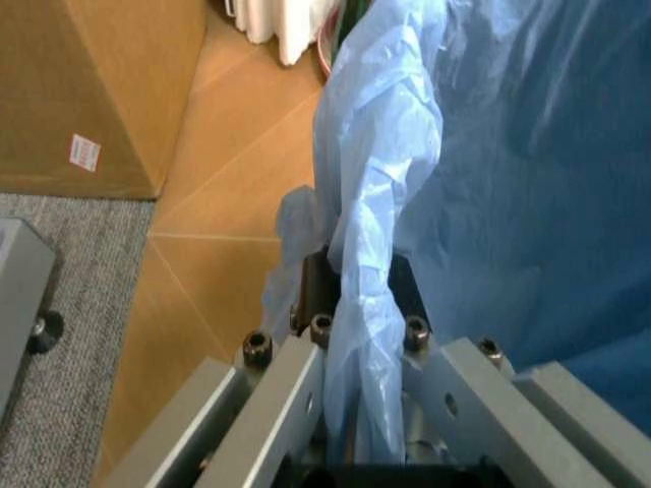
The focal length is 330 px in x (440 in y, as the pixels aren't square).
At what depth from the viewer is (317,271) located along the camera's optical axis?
12.1 centimetres

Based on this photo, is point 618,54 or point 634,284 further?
point 634,284

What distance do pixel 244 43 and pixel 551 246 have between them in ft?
1.949

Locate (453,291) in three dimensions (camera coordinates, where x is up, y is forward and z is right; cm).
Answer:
(-2.7, 25.4, 10.2)

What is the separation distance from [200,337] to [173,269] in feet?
0.281

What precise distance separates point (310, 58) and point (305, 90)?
0.067 meters

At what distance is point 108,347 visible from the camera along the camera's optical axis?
1.328 feet

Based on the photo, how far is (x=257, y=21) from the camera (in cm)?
60.1

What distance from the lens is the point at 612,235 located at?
0.631ft

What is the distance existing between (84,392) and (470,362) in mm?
455

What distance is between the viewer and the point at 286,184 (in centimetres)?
51.7

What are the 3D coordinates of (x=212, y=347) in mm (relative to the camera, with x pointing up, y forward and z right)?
(-97, 415, -142)

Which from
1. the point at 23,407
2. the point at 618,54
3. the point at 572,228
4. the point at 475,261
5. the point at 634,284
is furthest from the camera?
the point at 23,407

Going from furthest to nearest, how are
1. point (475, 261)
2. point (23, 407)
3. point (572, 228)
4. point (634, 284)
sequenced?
point (23, 407), point (475, 261), point (572, 228), point (634, 284)

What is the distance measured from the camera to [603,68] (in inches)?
6.47

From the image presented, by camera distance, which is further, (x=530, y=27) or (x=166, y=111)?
(x=166, y=111)

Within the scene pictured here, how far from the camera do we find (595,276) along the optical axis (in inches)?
7.90

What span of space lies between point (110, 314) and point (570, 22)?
0.499 metres

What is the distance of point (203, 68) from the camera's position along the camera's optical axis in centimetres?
59.8

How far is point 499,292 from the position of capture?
0.241 m

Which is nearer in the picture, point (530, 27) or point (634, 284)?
point (530, 27)

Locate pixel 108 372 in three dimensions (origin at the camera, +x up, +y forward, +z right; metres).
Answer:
(-0.116, 0.394, -0.262)

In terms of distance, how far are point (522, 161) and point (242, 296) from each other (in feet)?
1.139
